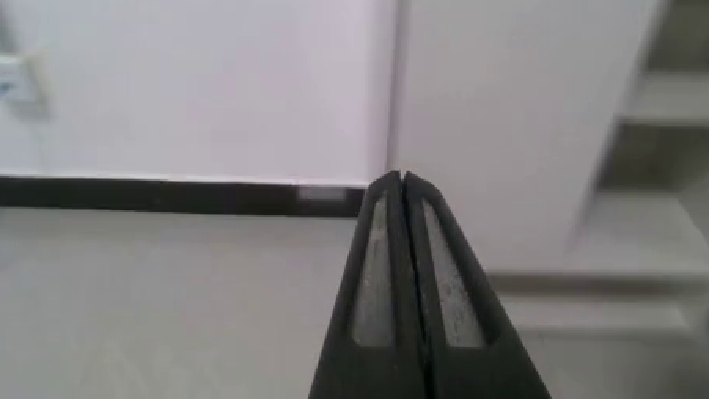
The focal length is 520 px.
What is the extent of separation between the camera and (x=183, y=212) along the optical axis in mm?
776

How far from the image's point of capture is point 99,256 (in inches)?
28.16

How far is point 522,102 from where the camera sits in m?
0.45

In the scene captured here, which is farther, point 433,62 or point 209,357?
point 209,357

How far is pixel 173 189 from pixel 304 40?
29.6cm

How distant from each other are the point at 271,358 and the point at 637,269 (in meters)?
0.44

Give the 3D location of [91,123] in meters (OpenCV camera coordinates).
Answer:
(-0.358, -0.103, 0.702)

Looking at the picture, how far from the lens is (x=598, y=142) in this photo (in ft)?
1.55

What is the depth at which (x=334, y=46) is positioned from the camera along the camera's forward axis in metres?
0.64

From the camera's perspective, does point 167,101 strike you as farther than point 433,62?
Yes

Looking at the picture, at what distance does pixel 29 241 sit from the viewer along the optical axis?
2.405ft

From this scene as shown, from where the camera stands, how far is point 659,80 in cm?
57.7

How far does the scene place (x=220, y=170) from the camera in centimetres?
74.4

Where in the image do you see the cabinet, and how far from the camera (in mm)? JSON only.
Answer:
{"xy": [549, 80], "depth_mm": 434}

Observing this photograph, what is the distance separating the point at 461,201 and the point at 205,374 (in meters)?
0.35

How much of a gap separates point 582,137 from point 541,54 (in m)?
0.10

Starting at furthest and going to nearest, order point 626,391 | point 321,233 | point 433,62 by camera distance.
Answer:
point 321,233
point 626,391
point 433,62

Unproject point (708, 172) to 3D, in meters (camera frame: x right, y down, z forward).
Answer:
(0.425, -0.033, 0.610)
